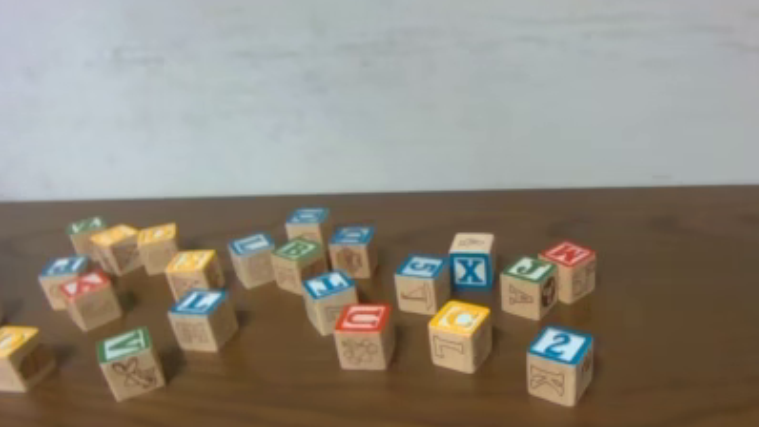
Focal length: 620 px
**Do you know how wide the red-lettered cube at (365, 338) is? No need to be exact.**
about 0.03 meters

